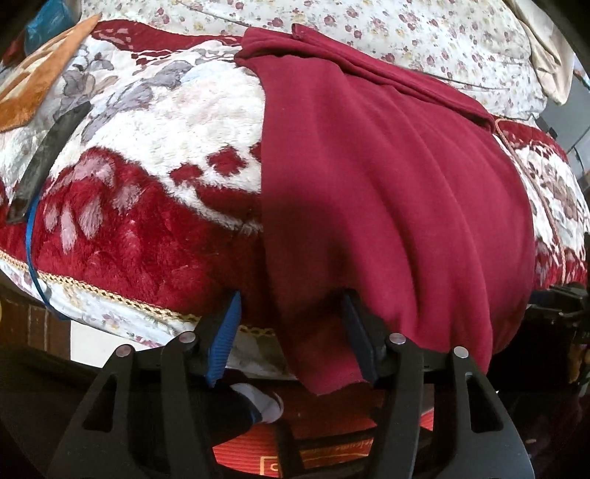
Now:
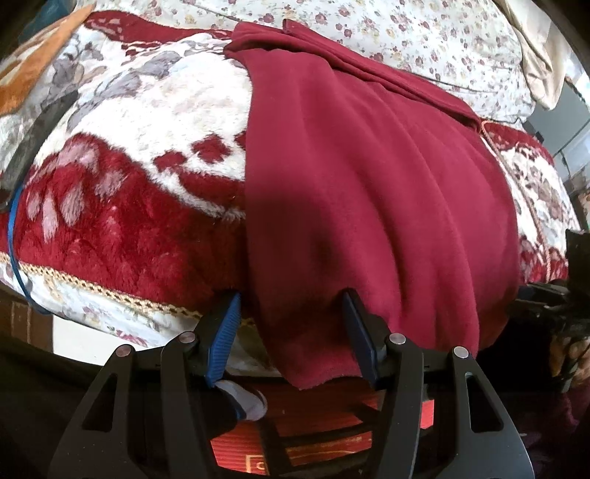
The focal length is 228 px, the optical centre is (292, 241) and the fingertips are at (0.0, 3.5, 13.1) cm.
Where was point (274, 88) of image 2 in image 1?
[287, 97]
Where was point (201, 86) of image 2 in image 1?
[214, 96]
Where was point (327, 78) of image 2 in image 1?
[339, 84]
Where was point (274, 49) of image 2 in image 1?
[285, 56]
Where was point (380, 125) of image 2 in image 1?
[393, 130]
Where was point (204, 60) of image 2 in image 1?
[215, 69]
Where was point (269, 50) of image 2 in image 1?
[280, 56]
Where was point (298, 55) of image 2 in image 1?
[310, 61]
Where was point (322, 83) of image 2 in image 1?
[334, 90]
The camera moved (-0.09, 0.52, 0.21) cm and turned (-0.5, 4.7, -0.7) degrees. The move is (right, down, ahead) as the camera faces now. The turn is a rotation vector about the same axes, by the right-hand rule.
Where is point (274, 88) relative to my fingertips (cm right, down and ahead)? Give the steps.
Match in image 1: (287, 97)
Lens distortion: too large to triangulate
Depth by eye: about 13.9 cm
Right of the camera: about -1.3 cm
Down from the camera: about -11.2 cm
From the fingertips = (right, down, depth) - fingertips = (-1.3, -11.2, 13.9) - (0.0, 3.5, 13.1) = (-1.3, -14.7, 0.8) cm
If I closed now, would that point be between the fingertips? no
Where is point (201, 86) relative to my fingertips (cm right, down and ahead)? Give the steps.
Match in image 1: (214, 96)
Lens distortion: too large to triangulate
Depth by eye: about 14.8 cm
Right of the camera: about -7.6 cm
Down from the camera: about -13.2 cm
From the fingertips = (right, down, depth) - fingertips = (-7.6, -13.2, 14.8) - (0.0, 3.5, 13.1) = (-7.6, -16.7, 1.7) cm
If I closed now, would that point be between the fingertips? no
